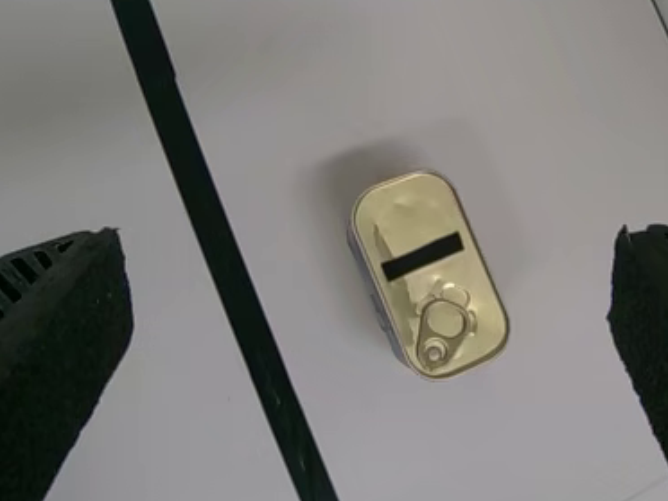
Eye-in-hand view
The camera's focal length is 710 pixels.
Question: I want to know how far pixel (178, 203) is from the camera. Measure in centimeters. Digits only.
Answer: 38.7

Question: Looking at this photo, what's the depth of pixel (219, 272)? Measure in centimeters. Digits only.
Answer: 38.4

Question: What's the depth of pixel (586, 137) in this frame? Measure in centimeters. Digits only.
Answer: 41.5

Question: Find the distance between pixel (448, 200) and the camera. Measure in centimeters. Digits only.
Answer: 35.2

